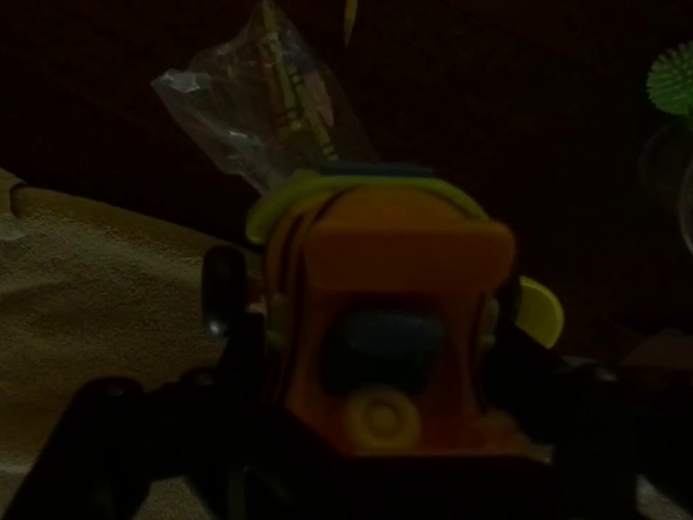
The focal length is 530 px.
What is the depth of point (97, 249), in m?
0.430
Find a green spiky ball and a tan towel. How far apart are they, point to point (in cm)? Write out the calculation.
Green spiky ball: pixel (688, 76), depth ≈ 29.3 cm
Tan towel: pixel (37, 325), depth ≈ 48.2 cm
Difference across the image ≈ 47.1 cm
Depth difference = 48.2 − 29.3 = 18.9 cm
Distance = √(difference across the image² + depth difference²) = √(47.1² + 18.9²) = 50.8 cm
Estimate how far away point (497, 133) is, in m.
0.347
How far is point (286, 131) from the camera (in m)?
0.363
